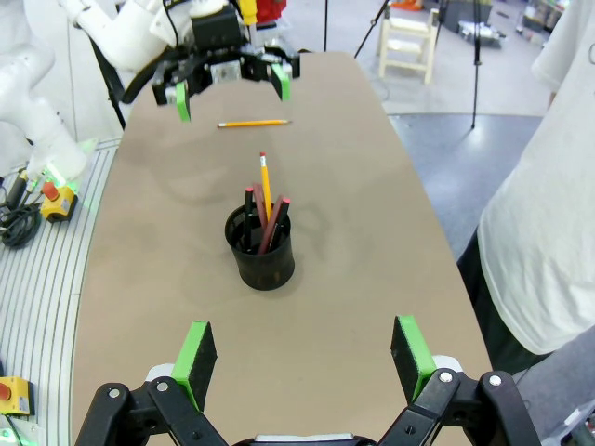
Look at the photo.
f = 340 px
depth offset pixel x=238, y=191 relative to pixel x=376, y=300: 12.1 centimetres.
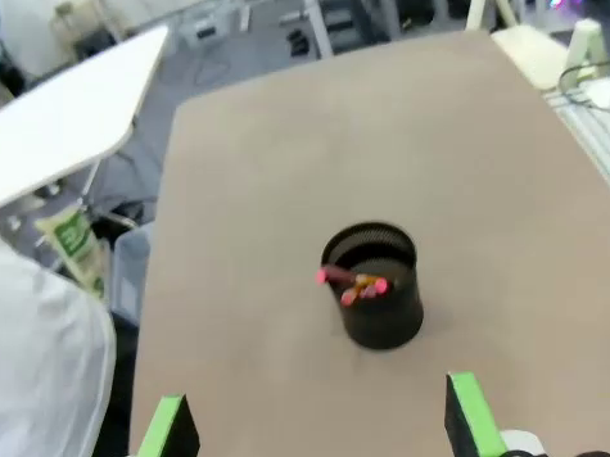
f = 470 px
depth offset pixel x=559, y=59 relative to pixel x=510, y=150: 41.4 centimetres.
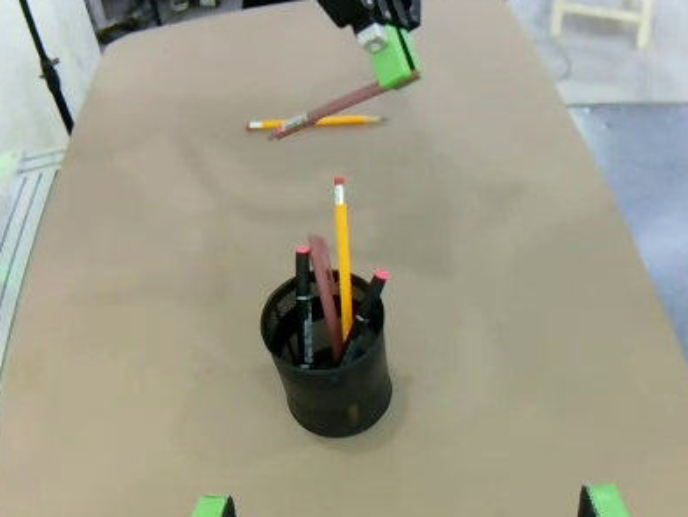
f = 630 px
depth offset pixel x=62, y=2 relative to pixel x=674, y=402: 127.3 centimetres.
